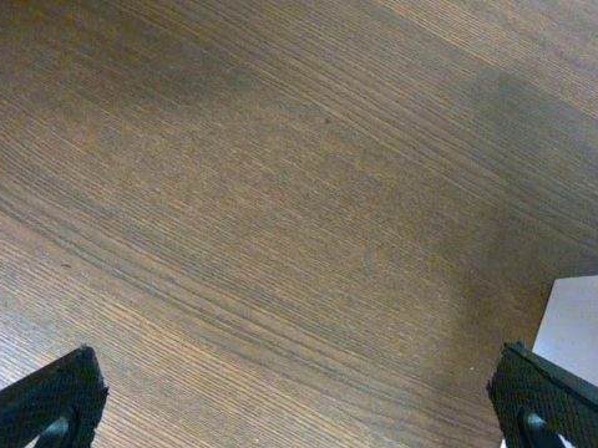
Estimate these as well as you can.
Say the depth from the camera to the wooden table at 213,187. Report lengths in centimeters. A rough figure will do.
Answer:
27 cm
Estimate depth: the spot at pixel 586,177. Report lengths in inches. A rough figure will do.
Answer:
12 in
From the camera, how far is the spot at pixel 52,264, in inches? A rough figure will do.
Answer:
10 in
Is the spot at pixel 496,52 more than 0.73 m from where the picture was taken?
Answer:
No
